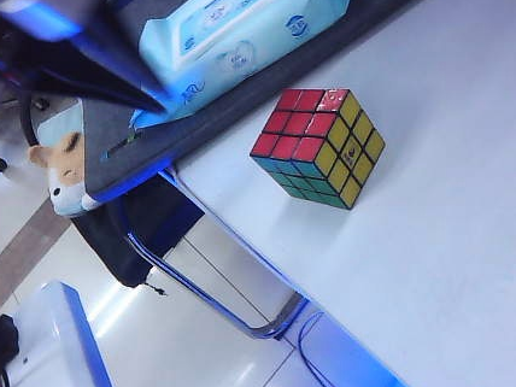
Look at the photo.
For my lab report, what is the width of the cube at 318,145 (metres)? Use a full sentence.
Side to side, the width of the cube at 318,145 is about 0.079 m.

